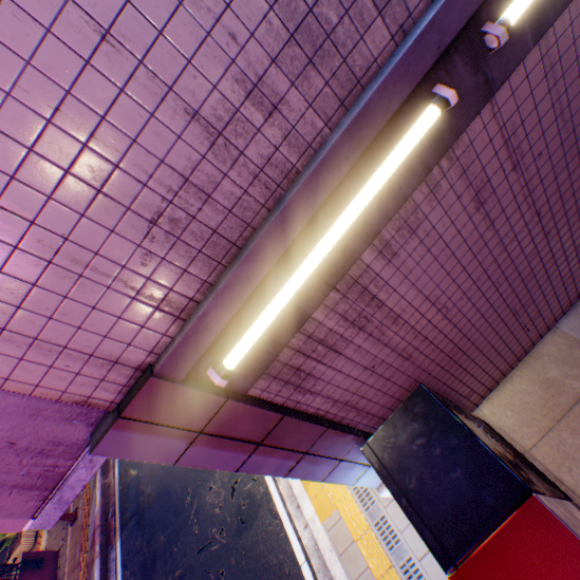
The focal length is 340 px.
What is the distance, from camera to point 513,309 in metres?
3.80

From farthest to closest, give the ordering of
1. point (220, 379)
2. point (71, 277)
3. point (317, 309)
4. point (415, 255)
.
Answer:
1. point (415, 255)
2. point (317, 309)
3. point (220, 379)
4. point (71, 277)

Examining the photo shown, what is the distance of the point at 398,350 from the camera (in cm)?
320

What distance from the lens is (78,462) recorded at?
91.2 inches

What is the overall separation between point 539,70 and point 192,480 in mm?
9459

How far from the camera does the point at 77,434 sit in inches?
85.9

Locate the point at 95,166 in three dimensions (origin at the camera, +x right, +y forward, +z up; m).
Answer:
(-0.85, 1.48, 0.55)

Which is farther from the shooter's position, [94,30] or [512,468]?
[512,468]

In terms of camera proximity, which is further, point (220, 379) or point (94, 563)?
point (94, 563)

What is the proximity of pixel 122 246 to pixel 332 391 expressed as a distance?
2157 millimetres

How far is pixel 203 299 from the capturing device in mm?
2032

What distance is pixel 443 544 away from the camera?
2.65 m

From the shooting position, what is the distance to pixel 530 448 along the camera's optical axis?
4.15 metres

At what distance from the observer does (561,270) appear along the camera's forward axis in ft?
12.6

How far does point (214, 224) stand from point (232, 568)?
7.30 meters

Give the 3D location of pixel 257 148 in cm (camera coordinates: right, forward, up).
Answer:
(-17, 173, 74)

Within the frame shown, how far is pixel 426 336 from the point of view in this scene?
3295mm

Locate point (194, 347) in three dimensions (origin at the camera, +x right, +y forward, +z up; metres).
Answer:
(-0.58, 2.07, -0.34)

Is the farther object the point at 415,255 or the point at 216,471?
the point at 216,471

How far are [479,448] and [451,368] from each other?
3.96 ft

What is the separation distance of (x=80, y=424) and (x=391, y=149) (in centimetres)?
258

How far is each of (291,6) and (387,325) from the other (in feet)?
7.58

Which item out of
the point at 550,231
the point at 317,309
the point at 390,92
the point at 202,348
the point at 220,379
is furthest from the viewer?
the point at 550,231
